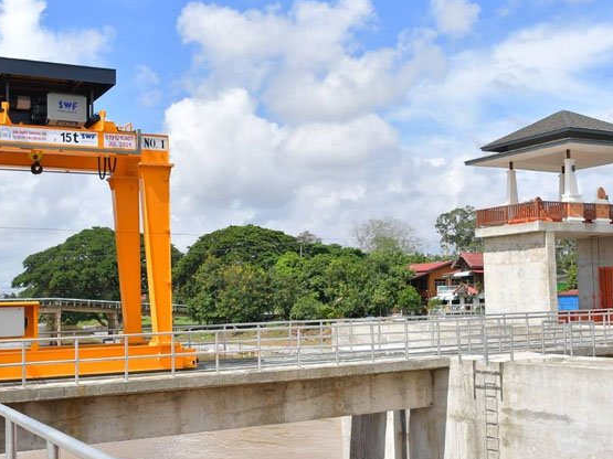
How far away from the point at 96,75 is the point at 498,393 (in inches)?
435

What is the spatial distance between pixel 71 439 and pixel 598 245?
113 feet

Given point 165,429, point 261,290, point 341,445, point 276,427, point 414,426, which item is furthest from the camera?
point 261,290

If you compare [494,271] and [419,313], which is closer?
[494,271]

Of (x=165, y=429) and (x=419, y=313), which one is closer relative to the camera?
(x=165, y=429)

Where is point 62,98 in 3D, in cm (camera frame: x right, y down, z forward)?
(-536, -287, 1812)

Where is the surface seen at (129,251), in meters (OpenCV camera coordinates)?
(-4.20, 0.52, 19.55)

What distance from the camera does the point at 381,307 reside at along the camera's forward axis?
2081 inches

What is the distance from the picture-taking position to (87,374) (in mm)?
16855

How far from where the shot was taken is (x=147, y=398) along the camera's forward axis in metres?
15.6

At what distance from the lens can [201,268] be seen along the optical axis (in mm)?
60423

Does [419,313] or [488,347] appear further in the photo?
[419,313]

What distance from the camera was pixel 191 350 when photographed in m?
18.5

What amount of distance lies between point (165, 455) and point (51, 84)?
12.6 m

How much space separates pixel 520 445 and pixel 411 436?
3710mm

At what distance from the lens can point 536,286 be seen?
31.8 metres

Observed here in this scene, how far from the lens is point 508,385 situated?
689 inches

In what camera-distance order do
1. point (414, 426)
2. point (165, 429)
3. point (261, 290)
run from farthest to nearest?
point (261, 290) > point (414, 426) > point (165, 429)

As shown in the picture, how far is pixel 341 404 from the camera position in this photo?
1797 centimetres

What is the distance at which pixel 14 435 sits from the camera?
5143 mm

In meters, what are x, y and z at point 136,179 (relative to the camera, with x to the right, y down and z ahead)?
(-4.01, -1.18, 19.46)

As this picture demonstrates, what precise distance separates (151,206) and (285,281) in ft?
118

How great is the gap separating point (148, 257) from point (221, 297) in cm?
3451
